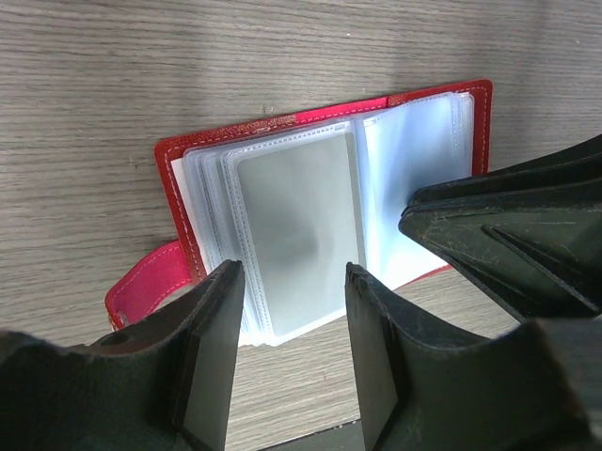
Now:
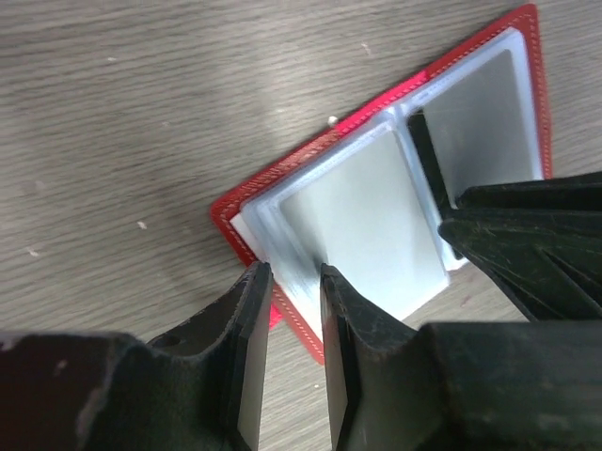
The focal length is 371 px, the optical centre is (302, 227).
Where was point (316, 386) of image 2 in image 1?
hidden
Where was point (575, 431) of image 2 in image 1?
on the gripper
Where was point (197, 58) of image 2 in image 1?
[397, 49]
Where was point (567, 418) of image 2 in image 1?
on the gripper
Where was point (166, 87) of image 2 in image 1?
[373, 64]
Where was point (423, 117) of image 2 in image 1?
moved
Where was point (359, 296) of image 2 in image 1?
on the gripper
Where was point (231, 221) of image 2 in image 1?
moved
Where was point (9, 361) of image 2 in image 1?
on the gripper
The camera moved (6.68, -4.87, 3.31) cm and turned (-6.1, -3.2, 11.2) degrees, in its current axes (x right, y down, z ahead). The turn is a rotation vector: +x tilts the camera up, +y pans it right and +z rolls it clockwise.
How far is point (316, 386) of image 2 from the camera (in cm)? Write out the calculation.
Match in image 1: hidden, so can't triangulate
Depth ≈ 19.5 cm
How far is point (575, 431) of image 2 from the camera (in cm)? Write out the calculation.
Match in image 1: it moves with the camera, so can't triangulate
Depth ≈ 2.9 cm
